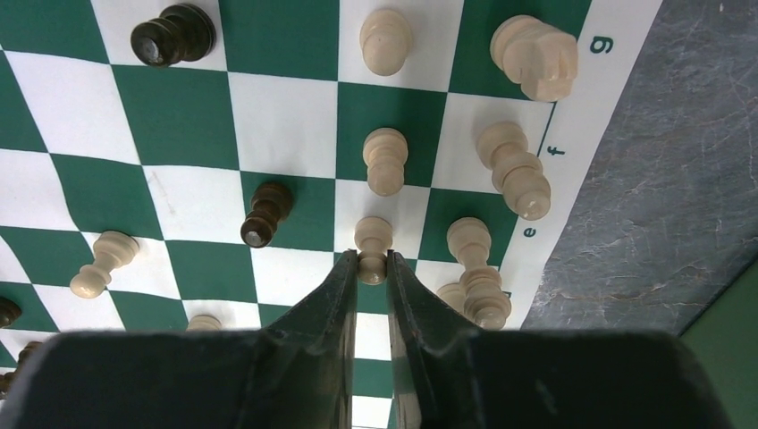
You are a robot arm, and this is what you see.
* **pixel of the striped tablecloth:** not in this picture
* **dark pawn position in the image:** column 266, row 211
